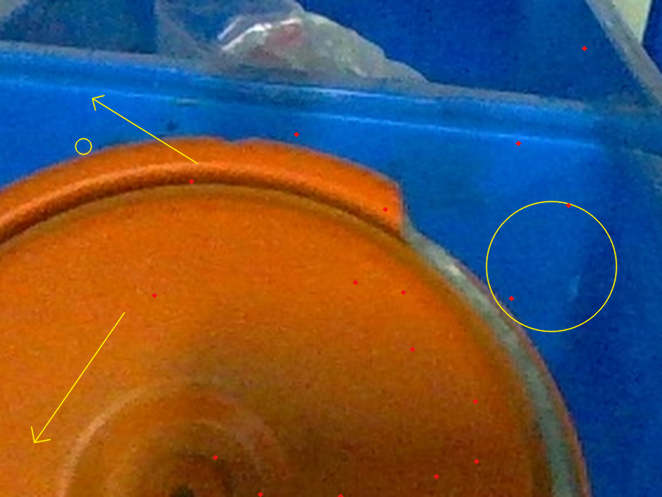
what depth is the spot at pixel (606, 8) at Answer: Around 63 centimeters
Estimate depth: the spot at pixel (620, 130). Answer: Around 44 centimeters
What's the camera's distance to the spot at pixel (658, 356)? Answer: Around 35 centimeters
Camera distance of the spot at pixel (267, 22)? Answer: Around 67 centimeters
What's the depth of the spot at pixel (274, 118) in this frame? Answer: Around 44 centimeters
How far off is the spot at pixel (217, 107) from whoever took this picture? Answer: Around 44 centimeters
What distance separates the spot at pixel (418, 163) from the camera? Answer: Around 44 centimeters
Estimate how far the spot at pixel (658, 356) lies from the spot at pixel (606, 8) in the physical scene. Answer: Around 34 centimeters
